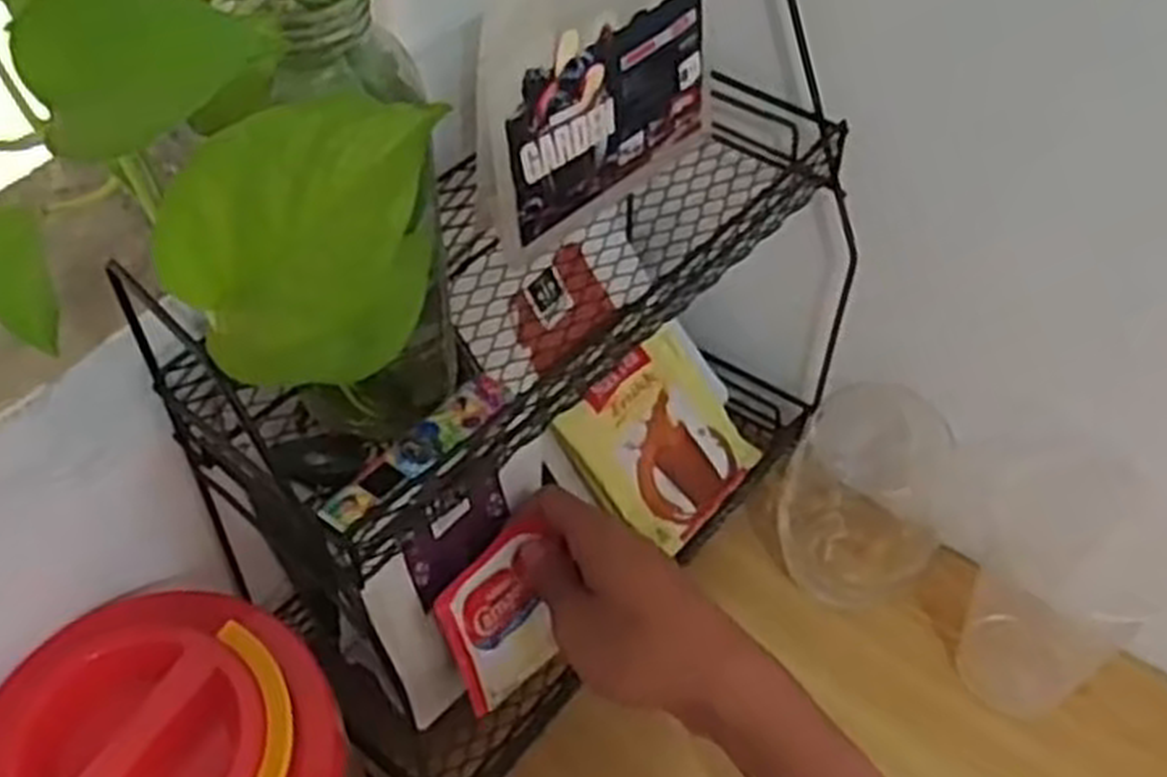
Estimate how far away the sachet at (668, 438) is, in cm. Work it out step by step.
Endpoints: (602, 380), (717, 512)
Real span ≈ 9.7 cm
Apparent span = √((717 − 602)² + (512 − 380)²) = 175 px
Focal length ≈ 1090 px
Depth = focal length × real span / apparent span = 1090 × 9.7 / 175 = 60.4 cm
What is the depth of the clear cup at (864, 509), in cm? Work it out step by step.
Endpoints: (860, 383), (860, 608)
Real span ≈ 12.1 cm
Apparent span = 608 − 383 = 225 px
Depth = focal length × real span / apparent span = 1090 × 12.1 / 225 = 58.6 cm
